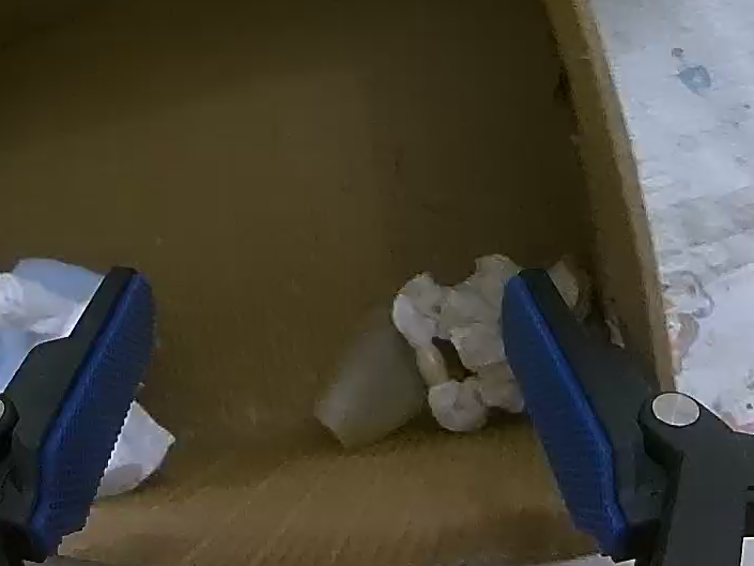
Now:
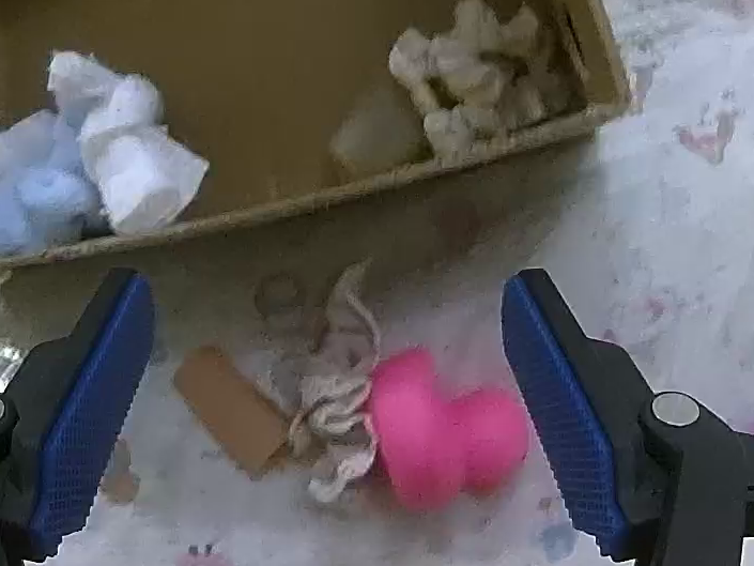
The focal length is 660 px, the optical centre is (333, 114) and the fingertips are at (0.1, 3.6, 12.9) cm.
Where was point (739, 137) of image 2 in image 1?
out of view
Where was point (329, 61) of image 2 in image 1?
[323, 276]
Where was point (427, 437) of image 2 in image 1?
out of view
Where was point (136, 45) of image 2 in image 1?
[104, 220]
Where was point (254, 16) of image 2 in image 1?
[237, 211]
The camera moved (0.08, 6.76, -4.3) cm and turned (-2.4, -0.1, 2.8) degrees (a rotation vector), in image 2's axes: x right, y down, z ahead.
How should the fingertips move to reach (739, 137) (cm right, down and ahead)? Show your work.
Match in image 1: out of view, so can't triangulate
Estimated depth ≈ 18.6 cm
Right of the camera ≈ 13.3 cm
Down from the camera ≈ 0.7 cm
From the fingertips = (right, down, depth) - fingertips = (13.3, 0.7, 18.6) - (0.1, 3.6, 12.9) = (13.2, -2.9, 5.7) cm
Would the fingertips close on that exact spot? no
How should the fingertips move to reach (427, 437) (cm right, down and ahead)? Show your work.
Match in image 1: out of view, so can't triangulate
Estimated depth ≈ 15.5 cm
Right of the camera ≈ 2.4 cm
Down from the camera ≈ 8.4 cm
From the fingertips = (right, down, depth) - fingertips = (2.4, 8.4, 15.5) - (0.1, 3.6, 12.9) = (2.3, 4.8, 2.6) cm
Would the fingertips close on that exact spot? no
